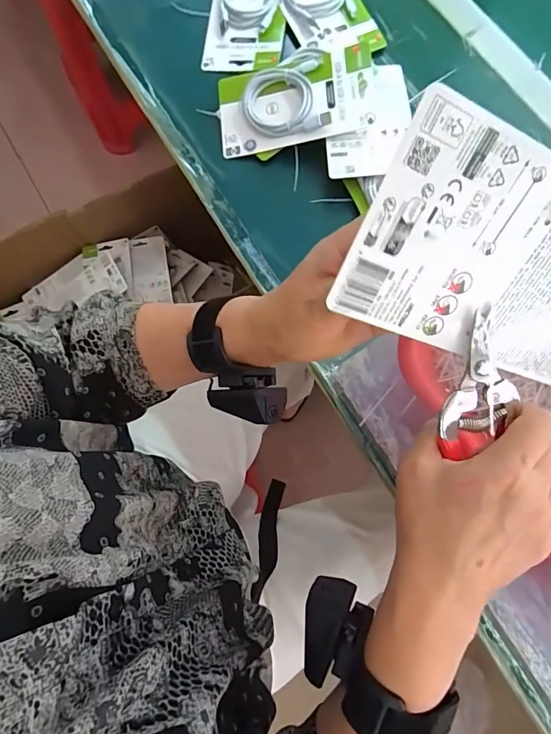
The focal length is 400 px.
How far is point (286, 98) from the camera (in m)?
0.456
